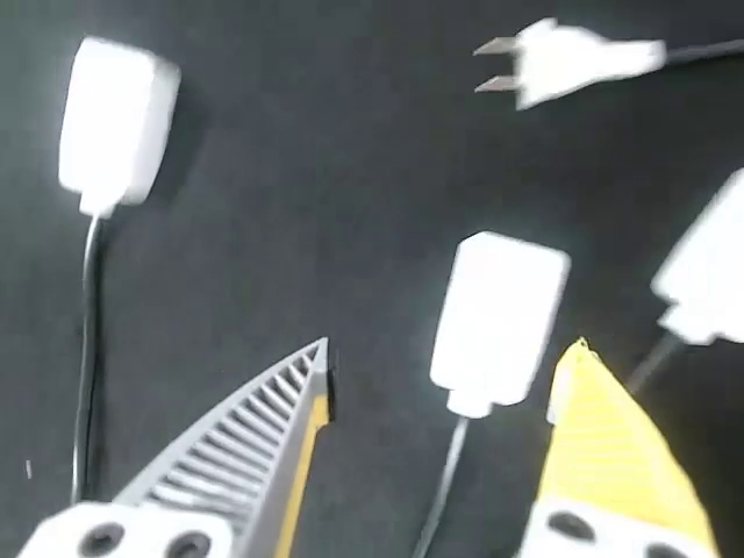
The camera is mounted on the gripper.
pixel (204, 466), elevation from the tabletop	112 mm
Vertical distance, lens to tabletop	194 mm
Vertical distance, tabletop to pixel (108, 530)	128 mm
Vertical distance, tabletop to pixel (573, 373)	70 mm
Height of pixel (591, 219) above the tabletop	0 mm
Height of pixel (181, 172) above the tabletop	0 mm
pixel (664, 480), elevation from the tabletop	103 mm
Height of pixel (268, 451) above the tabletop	105 mm
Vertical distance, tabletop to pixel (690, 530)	112 mm
